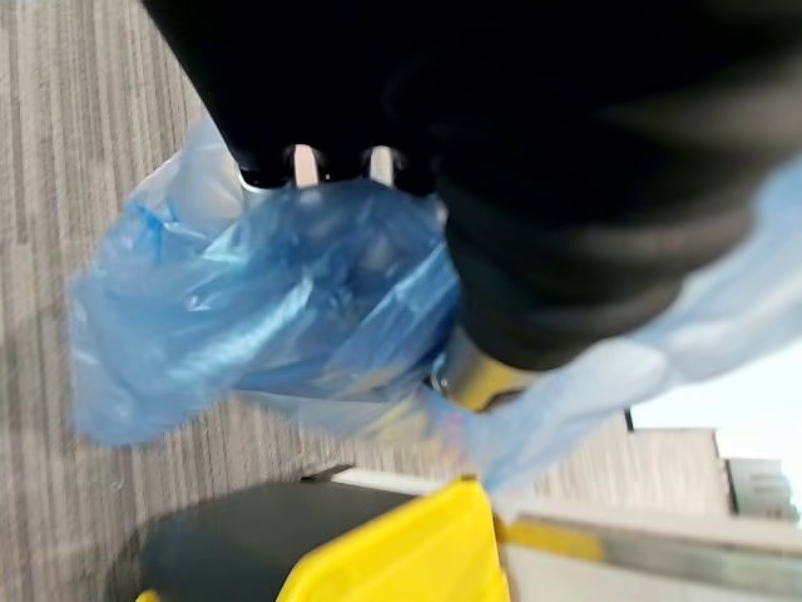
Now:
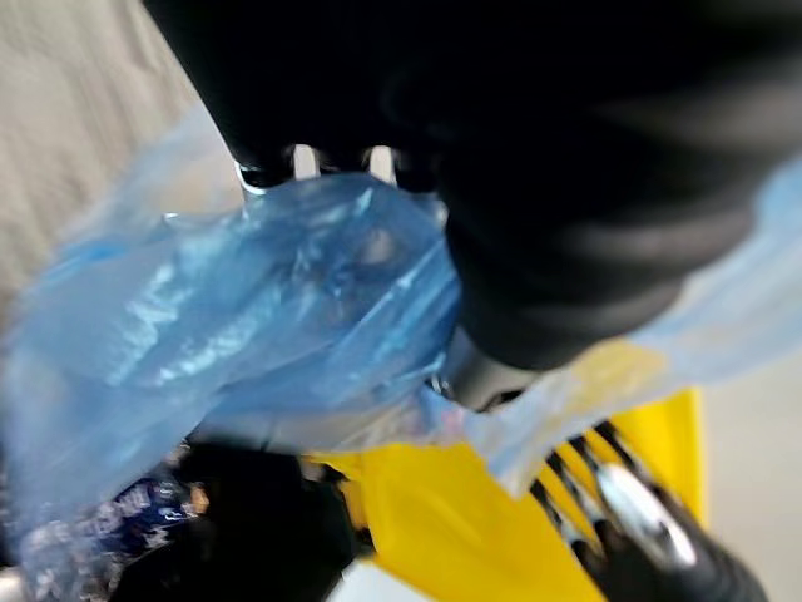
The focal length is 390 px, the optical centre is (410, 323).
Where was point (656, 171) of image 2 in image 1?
on the gripper
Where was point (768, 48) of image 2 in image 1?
on the gripper
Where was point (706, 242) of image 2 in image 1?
on the gripper
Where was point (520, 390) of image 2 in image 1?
on the gripper
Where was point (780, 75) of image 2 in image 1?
on the gripper
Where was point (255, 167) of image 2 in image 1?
on the gripper
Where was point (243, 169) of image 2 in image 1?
on the gripper
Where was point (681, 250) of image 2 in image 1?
on the gripper
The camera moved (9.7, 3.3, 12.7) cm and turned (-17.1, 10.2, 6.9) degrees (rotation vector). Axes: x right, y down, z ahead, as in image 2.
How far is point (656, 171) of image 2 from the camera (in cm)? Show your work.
Match in image 1: it moves with the camera, so can't triangulate
Estimated depth ~ 4.2 cm
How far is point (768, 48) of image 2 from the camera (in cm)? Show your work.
Match in image 1: it moves with the camera, so can't triangulate
Estimated depth ~ 3.6 cm
